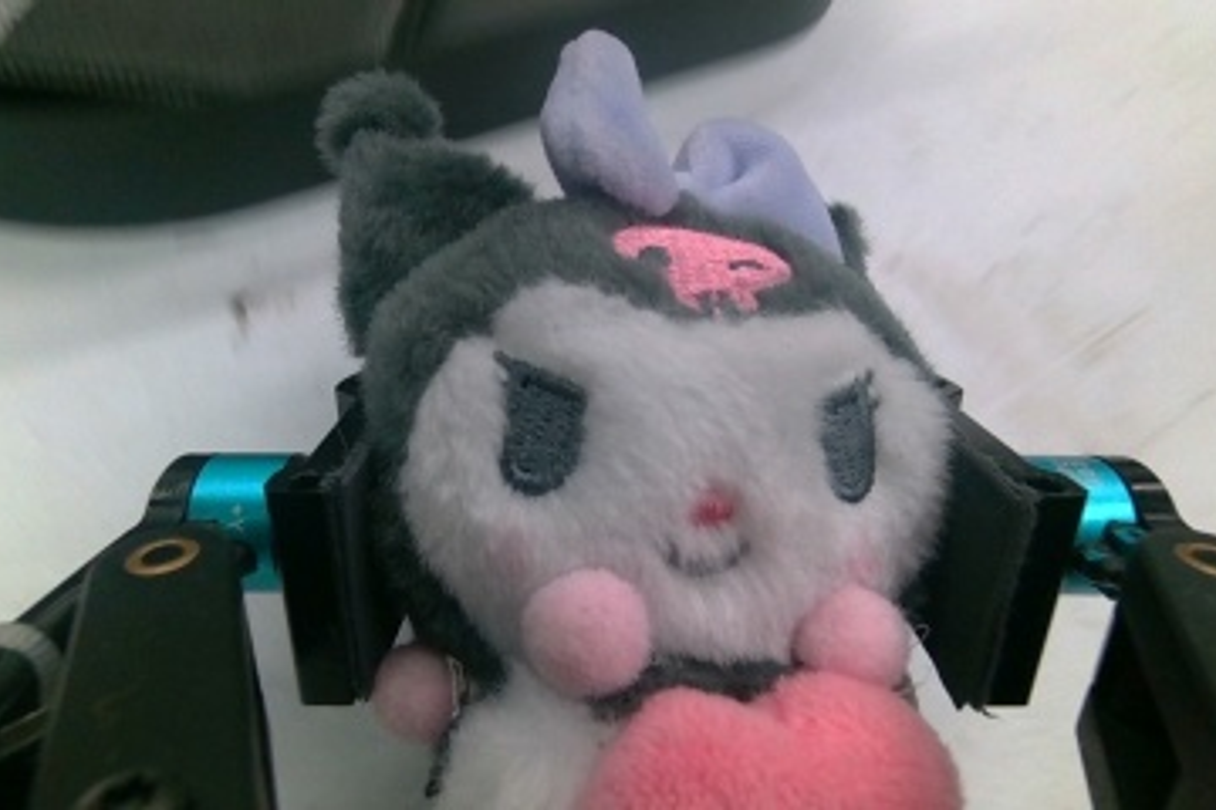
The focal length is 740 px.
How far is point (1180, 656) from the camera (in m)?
0.057
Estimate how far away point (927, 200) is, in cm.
19.2
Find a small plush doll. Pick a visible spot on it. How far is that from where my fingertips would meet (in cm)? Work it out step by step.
Where the fingertips would meet: pixel (637, 453), depth ≈ 11.4 cm
Small plush doll: pixel (656, 410), depth ≈ 7.0 cm
Forward = object depth - fingertip depth = 7.0 - 11.4 = -4.4 cm
Right of the fingertips ≈ -0.2 cm
Down from the fingertips ≈ -0.7 cm
Total distance = √(forward² + right² + down²) = √((-4.4)² + (-0.2)² + (-0.7)²) = 4.5 cm
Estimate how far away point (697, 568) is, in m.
0.070
